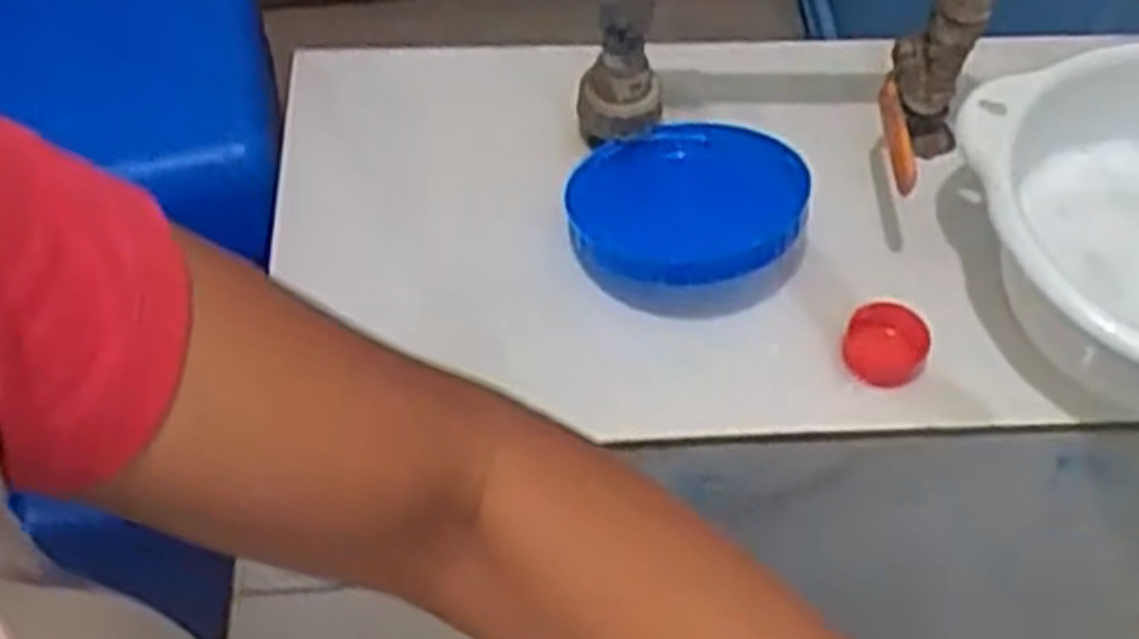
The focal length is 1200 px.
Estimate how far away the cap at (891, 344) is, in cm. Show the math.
Edges: (841, 345), (930, 345)
Physical size ≈ 4.4 cm
Size in pixels = 930 − 841 = 89 px
Depth = focal length × physical size ÷ size in pixels = 1200 × 4.4 ÷ 89 = 59.3 cm
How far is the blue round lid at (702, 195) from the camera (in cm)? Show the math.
Edges: (562, 200), (809, 200)
Physical size ≈ 12.6 cm
Size in pixels = 809 − 562 = 247 px
Depth = focal length × physical size ÷ size in pixels = 1200 × 12.6 ÷ 247 = 61.2 cm
